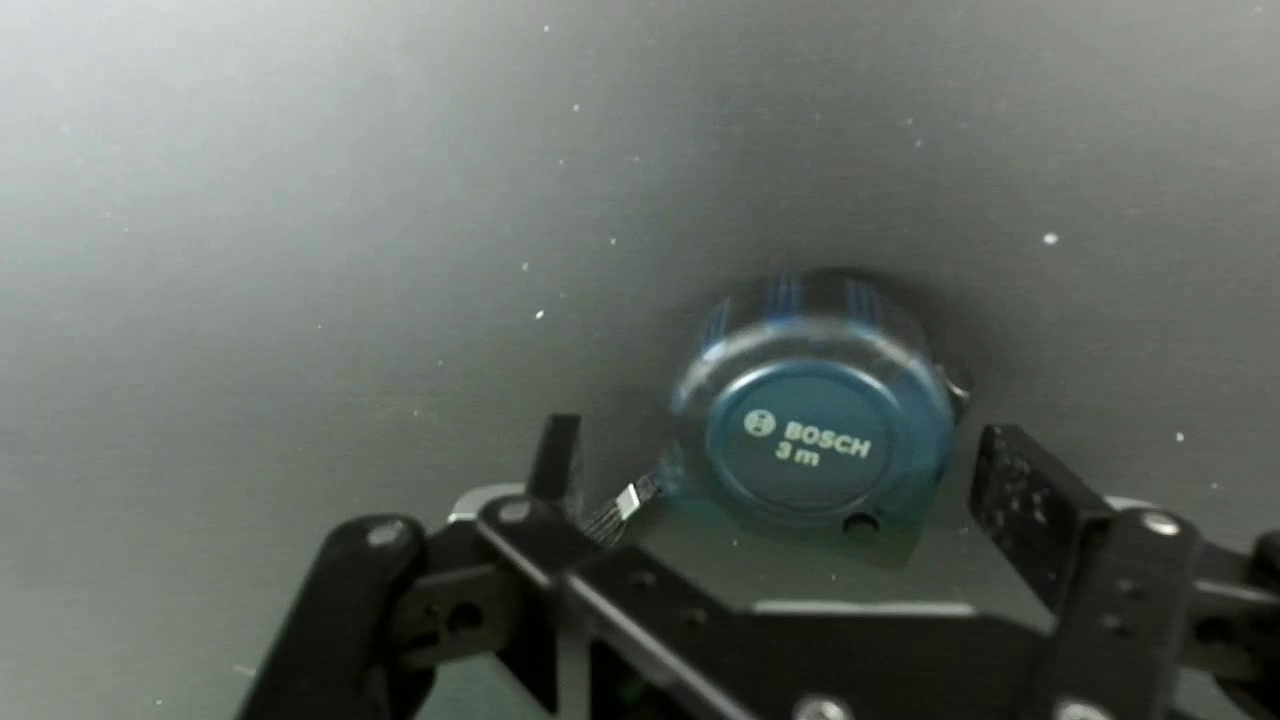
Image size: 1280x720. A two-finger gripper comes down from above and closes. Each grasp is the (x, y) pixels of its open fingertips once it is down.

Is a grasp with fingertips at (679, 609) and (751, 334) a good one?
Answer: No

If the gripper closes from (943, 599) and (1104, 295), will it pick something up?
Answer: No

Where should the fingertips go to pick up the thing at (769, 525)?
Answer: [[635, 363], [976, 430]]

